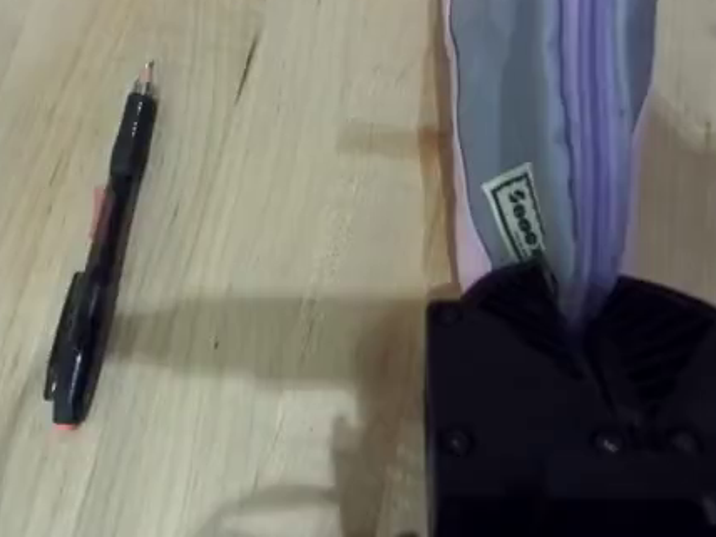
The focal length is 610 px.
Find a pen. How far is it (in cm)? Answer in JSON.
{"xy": [82, 327], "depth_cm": 22.1}
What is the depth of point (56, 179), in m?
0.24
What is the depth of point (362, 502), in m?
0.23
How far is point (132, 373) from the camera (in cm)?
22.8
